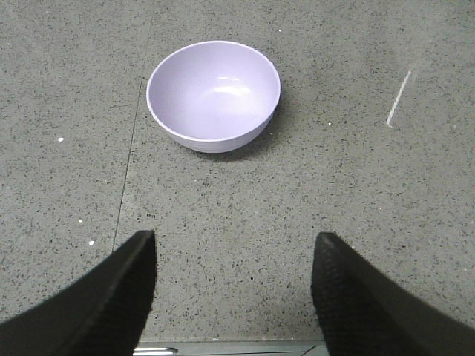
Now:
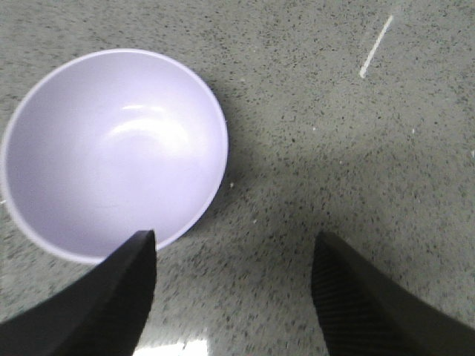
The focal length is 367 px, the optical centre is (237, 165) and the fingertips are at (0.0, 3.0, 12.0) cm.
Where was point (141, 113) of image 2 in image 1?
[229, 83]
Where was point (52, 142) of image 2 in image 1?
[174, 88]
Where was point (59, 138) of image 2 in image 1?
[178, 87]
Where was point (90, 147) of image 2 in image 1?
[194, 97]
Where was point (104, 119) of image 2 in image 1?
[206, 82]
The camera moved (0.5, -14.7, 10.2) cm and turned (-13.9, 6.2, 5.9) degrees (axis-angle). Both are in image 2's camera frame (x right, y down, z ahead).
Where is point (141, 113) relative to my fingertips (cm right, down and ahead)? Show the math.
Same point in image 1: (229, 83)
Lens distortion: small
Without the rotation = (229, 83) rotated by (13.9, -6.2, -5.9) degrees = (172, -16)
Disparity in y = -16 - 113 = -129 px
Pixels from centre = -16 - 165 = -181 px
Depth = (focal length * move down - pixels from centre * move ahead) / disparity = (367 * (-14.7) - (-181) * 10.2) / (-129) = (-5394.9 - (-1846.2)) / (-129) = -3548.7 / (-129) = 27.5 cm
Right of the camera = (x - centre x) * depth / focal length = (141 - 237) * 27.5 / 367 = -7.2 cm
Down from the camera = (y - centre y) * depth / focal length = (113 - 165) * 27.5 / 367 = -3.9 cm
From the fingertips = (right, down, depth) - fingertips = (-7.2, -3.9, 27.5) - (0.0, 3.0, 12.0) = (-7.2, -6.9, 15.5) cm
Between the fingers? no
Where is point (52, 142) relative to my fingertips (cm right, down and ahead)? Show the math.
Same point in image 1: (174, 88)
Lens distortion: small
Without the rotation = (174, 88) rotated by (13.9, -6.2, -5.9) degrees = (111, -5)
Disparity in y = -5 - 142 = -147 px
Pixels from centre = -5 - 165 = -170 px
Depth = (focal length * move down - pixels from centre * move ahead) / disparity = (367 * (-14.7) - (-170) * 10.2) / (-147) = (-5394.9 - (-1734)) / (-147) = -3660.9 / (-147) = 24.9 cm
Right of the camera ≈ -12.4 cm
Down from the camera ≈ -1.6 cm
From the fingertips = (right, down, depth) - fingertips = (-12.4, -1.6, 24.9) - (0.0, 3.0, 12.0) = (-12.4, -4.6, 12.9) cm
Between the fingers? no
